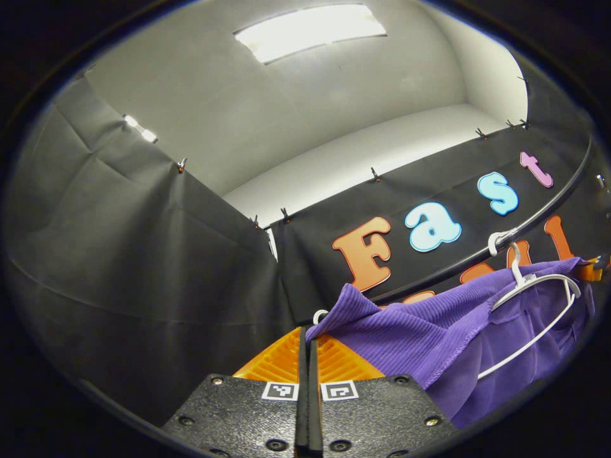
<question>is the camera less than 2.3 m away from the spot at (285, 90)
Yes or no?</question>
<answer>Yes.</answer>
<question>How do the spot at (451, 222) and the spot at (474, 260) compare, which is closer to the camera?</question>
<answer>spot at (474, 260)</answer>
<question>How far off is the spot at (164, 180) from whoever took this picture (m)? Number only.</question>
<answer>0.49</answer>
